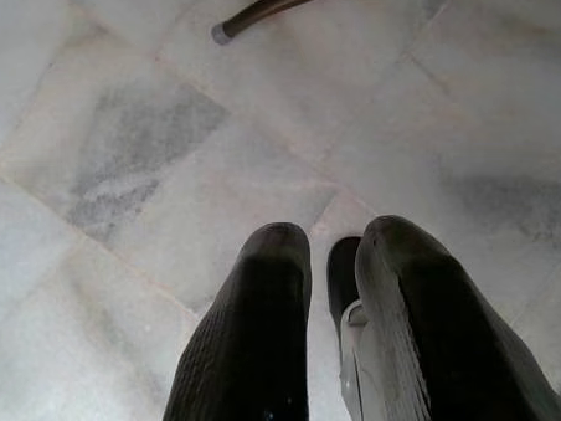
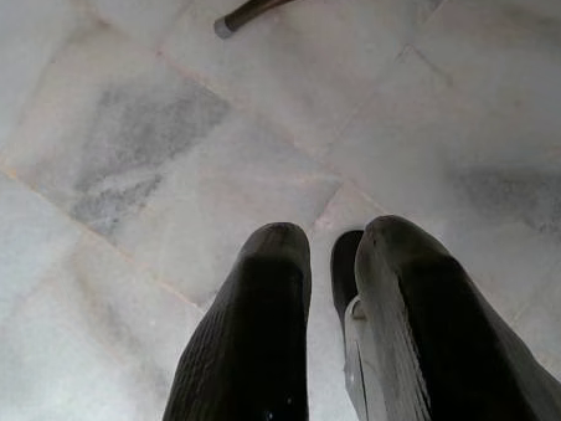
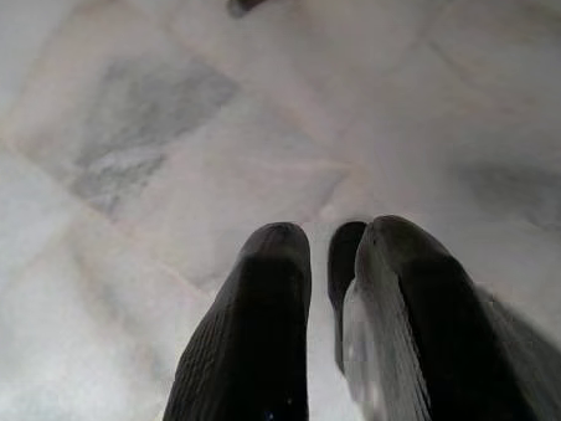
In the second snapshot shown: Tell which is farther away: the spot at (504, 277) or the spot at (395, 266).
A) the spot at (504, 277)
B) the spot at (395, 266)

A

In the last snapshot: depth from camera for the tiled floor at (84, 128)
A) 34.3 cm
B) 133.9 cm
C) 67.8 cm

C

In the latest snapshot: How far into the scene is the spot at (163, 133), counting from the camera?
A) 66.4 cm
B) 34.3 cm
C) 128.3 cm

A

